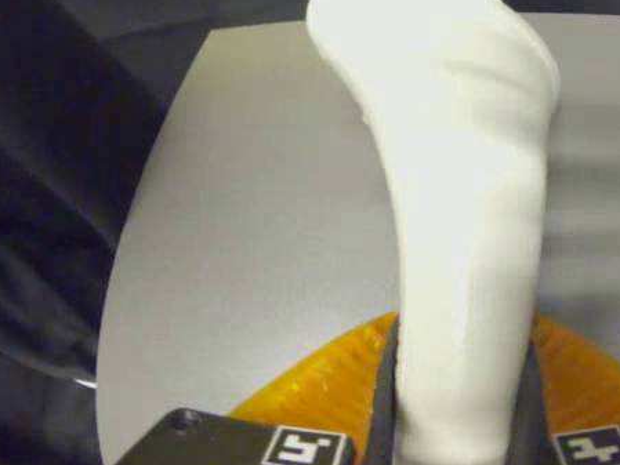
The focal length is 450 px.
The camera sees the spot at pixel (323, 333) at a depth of 0.200 m.
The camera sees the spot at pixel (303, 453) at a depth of 0.078 m.
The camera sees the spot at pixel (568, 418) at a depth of 0.082 m.
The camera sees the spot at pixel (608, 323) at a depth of 0.156 m.
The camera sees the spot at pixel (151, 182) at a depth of 0.265 m.
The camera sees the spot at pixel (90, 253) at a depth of 0.234 m.
